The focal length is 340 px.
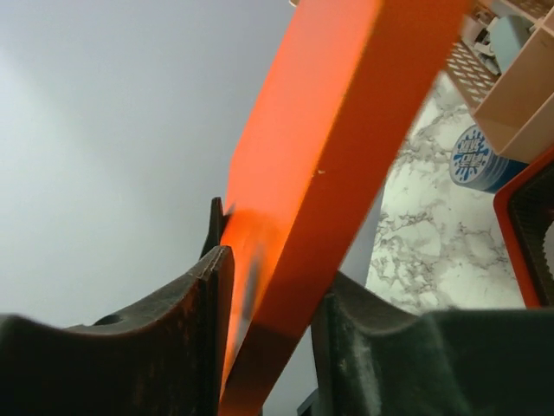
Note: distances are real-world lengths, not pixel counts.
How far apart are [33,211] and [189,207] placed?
0.286 meters

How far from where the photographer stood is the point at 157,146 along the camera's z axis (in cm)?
66.6

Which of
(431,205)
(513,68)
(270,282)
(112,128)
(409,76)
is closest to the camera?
(409,76)

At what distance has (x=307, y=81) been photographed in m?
0.112

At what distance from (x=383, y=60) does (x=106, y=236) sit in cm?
68.8

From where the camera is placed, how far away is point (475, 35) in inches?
17.11

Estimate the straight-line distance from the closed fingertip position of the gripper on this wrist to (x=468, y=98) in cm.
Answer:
29.9

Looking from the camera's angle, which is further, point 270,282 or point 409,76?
point 270,282

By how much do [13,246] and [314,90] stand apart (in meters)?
0.739

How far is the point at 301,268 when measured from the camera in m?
0.088

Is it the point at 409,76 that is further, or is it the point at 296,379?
the point at 296,379

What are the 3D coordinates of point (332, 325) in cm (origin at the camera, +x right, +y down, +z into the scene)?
(1.0, 2.2, 6.5)

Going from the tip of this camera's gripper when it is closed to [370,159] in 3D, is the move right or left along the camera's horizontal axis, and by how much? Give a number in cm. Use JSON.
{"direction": "right", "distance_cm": 2.5}

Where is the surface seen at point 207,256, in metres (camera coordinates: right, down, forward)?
(-0.027, 0.018, 0.129)

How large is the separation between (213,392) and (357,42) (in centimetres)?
10.4

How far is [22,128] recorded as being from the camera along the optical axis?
2.049 feet

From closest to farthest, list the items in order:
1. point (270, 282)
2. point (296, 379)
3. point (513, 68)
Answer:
point (270, 282) < point (513, 68) < point (296, 379)

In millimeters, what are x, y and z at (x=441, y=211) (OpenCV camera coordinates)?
(229, 1, 478)

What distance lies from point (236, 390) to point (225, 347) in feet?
0.051

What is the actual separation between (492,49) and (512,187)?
202 millimetres

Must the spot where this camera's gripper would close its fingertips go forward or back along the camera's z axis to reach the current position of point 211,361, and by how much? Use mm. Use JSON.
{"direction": "back", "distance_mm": 46}

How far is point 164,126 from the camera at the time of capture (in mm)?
668

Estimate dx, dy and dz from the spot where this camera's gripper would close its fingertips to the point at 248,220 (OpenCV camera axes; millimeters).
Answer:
(-10, -15, 16)

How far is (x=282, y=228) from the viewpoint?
0.092 metres

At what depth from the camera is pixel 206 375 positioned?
0.320ft

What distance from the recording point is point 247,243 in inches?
5.87

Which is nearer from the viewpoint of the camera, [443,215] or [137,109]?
[443,215]
